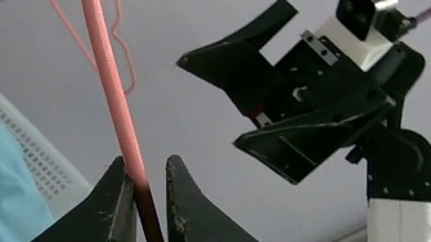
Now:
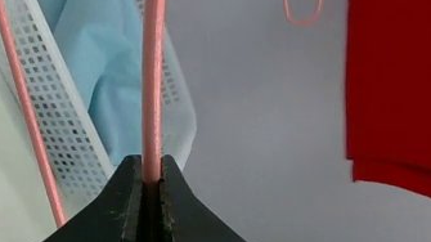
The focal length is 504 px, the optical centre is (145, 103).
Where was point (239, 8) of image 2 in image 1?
[90, 83]
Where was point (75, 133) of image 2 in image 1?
out of view
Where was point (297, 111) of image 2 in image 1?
[178, 148]
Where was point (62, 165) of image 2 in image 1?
out of view
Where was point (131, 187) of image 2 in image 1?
on the gripper
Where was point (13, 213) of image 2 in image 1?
out of view
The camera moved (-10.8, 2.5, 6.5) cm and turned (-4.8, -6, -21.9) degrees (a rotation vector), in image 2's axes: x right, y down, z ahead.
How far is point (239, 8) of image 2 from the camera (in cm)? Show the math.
Match in image 1: (90, 83)
Lens distortion: small
Without the rotation = (90, 83) rotated by (4.8, 6, 21.9) degrees = (161, 32)
Shift in x = 161 - 239 = -78 px
Pixels from centre = 161 - 145 = 16 px
Depth = (focal length × move right - pixels from centre × move ahead) / shift = (504 × (-10.8) - 16 × 6.5) / (-78) = (-5443.2 - 104) / (-78) = -5547.2 / (-78) = 71.1 cm
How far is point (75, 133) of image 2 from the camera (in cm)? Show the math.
Match in image 1: out of view, so can't triangulate
Estimated depth ≈ 51.3 cm
